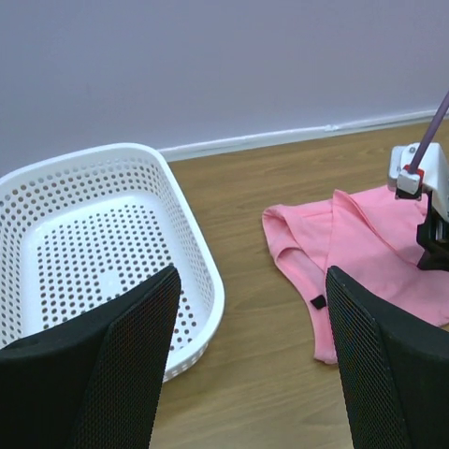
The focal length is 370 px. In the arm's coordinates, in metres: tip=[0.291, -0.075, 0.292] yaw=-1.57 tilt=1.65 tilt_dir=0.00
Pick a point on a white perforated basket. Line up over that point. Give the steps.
White perforated basket: pixel (198, 251)
Spot straight below the gripper: (261, 444)
Gap right in the image ≈ -0.069 m
Gap up in the image ≈ 0.173 m
Image right, in the arm's axes = (cos(yaw), sin(yaw)) = (cos(-1.57), sin(-1.57)) = (0.001, -1.000)
Image up, in the arm's axes = (-sin(yaw), cos(yaw)) = (1.000, 0.001)
Move = gap right × image right + gap up × image up = -0.069 × (0.001, -1.000) + 0.173 × (1.000, 0.001) = (0.173, 0.069) m
Target = tip + move = (0.291, -0.075) + (0.173, 0.069) = (0.464, -0.006) m
Distance to move = √(0.173² + 0.069²) = 0.186 m
Lined up already (within 0.02 m)? 0.186 ≥ 0.02, so no
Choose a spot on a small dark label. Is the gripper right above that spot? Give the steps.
Small dark label: pixel (316, 303)
Spot straight below the gripper: (261, 444)
Gap right in the image ≈ 0.067 m
Gap up in the image ≈ 0.151 m
Image right, in the arm's axes = (cos(yaw), sin(yaw)) = (cos(-1.57), sin(-1.57)) = (0.001, -1.000)
Image up, in the arm's axes = (-sin(yaw), cos(yaw)) = (1.000, 0.001)
Move = gap right × image right + gap up × image up = 0.067 × (0.001, -1.000) + 0.151 × (1.000, 0.001) = (0.151, -0.067) m
Target = tip + move = (0.291, -0.075) + (0.151, -0.067) = (0.442, -0.142) m
Distance to move = √(0.151² + (-0.067)²) = 0.165 m
Lined up (within 0.02 m)? 0.165 ≥ 0.02, so no
